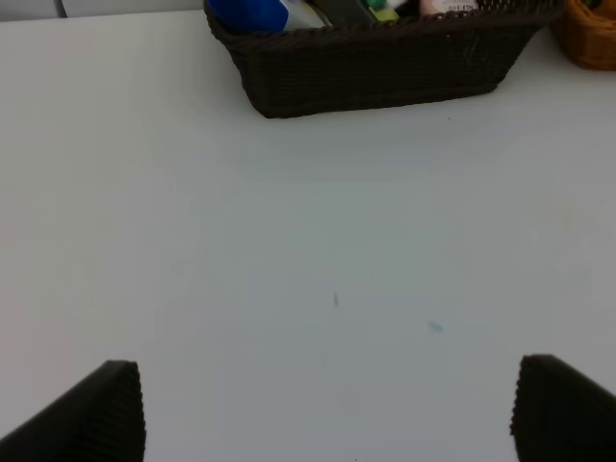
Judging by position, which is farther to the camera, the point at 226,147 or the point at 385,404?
the point at 226,147

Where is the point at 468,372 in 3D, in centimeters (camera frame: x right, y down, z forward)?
(10.5, 9.4, 39.9)

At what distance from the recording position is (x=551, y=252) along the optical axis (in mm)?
461

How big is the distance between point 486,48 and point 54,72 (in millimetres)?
404

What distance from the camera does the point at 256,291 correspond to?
0.431m

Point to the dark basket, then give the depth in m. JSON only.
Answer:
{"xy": [375, 72], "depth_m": 0.507}

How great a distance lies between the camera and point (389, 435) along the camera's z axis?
0.372 m

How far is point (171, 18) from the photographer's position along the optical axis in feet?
2.052

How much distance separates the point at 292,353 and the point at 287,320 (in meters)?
0.025

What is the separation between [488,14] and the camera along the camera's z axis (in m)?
0.476

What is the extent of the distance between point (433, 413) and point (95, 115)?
388 mm

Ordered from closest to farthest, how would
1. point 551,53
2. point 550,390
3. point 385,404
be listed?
point 550,390 → point 385,404 → point 551,53

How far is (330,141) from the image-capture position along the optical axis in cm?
52.7

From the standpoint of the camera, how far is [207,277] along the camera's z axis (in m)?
0.437

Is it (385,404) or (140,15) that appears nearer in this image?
(385,404)

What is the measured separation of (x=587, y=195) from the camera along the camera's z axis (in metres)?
0.498

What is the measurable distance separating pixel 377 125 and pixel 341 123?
3.4 cm

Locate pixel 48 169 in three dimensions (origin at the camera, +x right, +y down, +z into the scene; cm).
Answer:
(-22.2, -5.5, 49.5)
